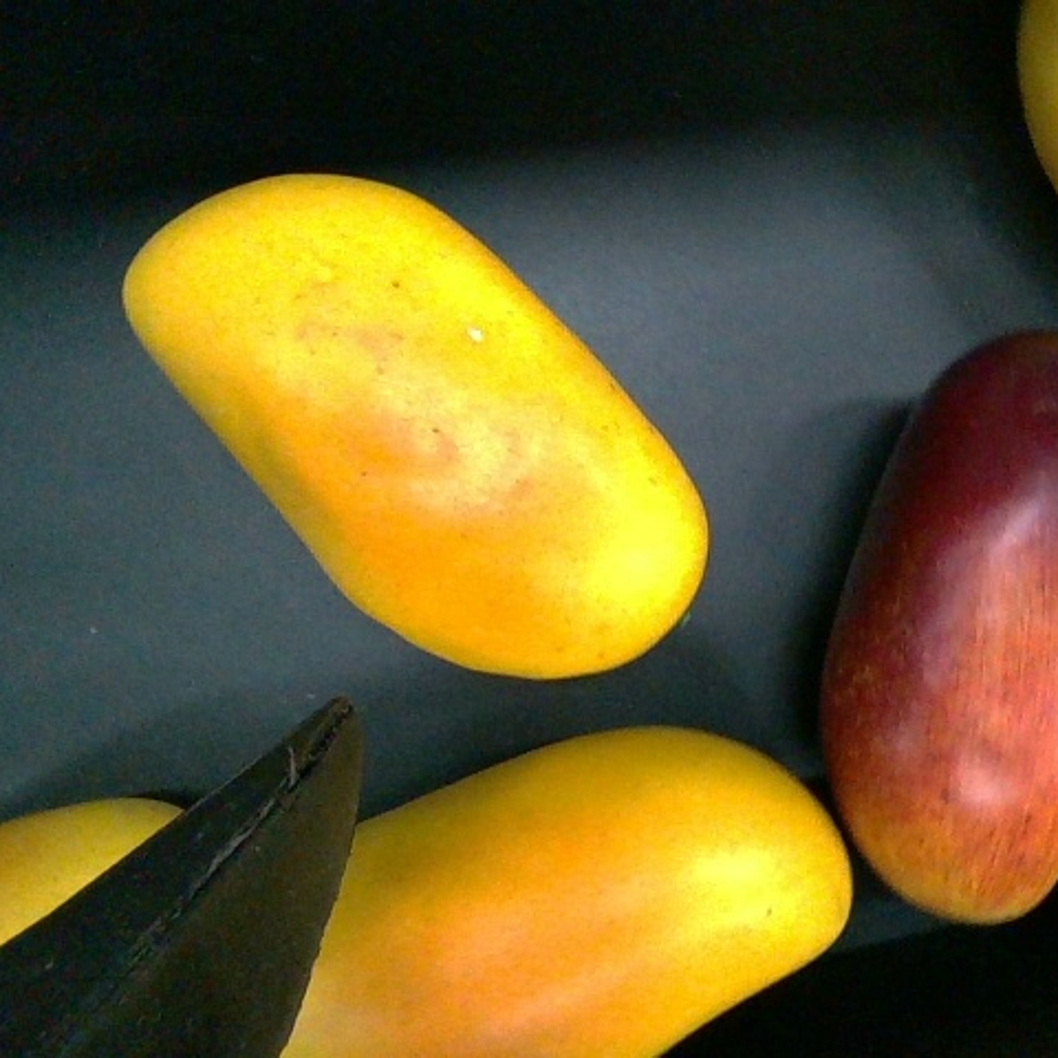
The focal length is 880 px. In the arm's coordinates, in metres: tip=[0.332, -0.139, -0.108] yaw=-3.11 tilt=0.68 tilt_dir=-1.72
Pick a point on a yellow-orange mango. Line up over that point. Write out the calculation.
Yellow-orange mango: pixel (583, 880)
Going straight down, the gripper lands at: (614, 698)
Error right in the image ≈ -0.010 m
Error up in the image ≈ -0.030 m
Image right, in the arm's axes = (cos(yaw), sin(yaw)) = (cos(-3.11), sin(-3.11)) = (-1.000, -0.032)
Image up, in the arm's axes = (-sin(yaw), cos(yaw)) = (0.032, -1.000)
Move = error right × image right + error up × image up = -0.010 × (-1.000, -0.032) + (-0.030) × (0.032, -1.000) = (0.009, 0.030) m
Goal = tip + move = (0.332, -0.139) + (0.009, 0.030) = (0.341, -0.109) m
Distance to move = √(0.009² + 0.030²) = 0.031 m
Lined up already (within 0.02 m)? 0.031 ≥ 0.02, so no
